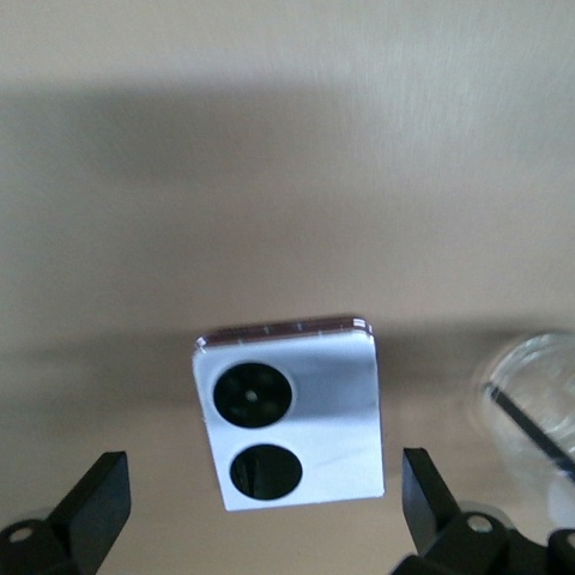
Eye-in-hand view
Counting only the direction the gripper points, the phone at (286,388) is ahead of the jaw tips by 2.8 cm.
